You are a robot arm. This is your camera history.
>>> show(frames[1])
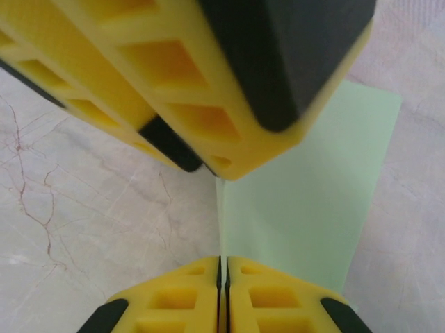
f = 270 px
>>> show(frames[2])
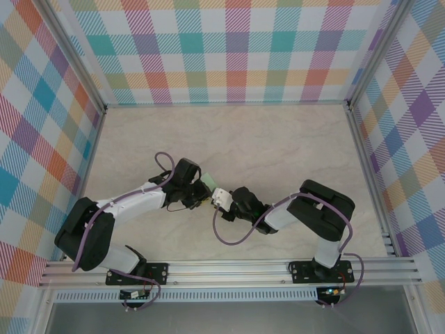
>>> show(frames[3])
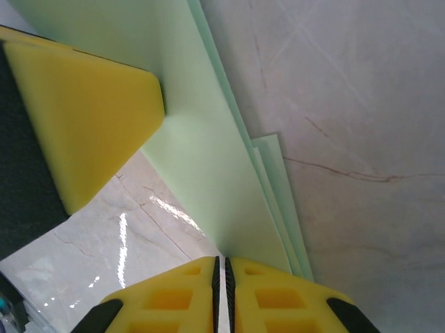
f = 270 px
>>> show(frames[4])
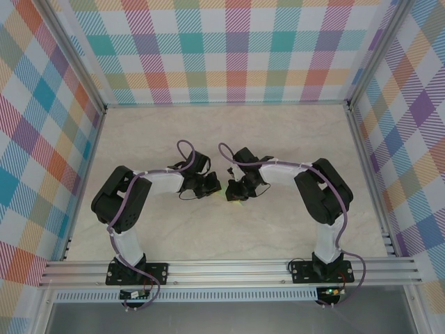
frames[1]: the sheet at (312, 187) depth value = 14.5 centimeters
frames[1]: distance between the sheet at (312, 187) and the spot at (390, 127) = 8.6 centimeters
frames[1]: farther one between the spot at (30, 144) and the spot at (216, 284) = The spot at (30, 144)
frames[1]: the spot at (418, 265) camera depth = 13.3 centimeters
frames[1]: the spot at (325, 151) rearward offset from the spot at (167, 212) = 3.9 centimeters
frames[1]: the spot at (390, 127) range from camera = 18.4 centimeters
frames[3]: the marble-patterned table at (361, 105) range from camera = 5.6 centimeters
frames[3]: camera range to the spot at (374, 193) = 6.1 centimeters
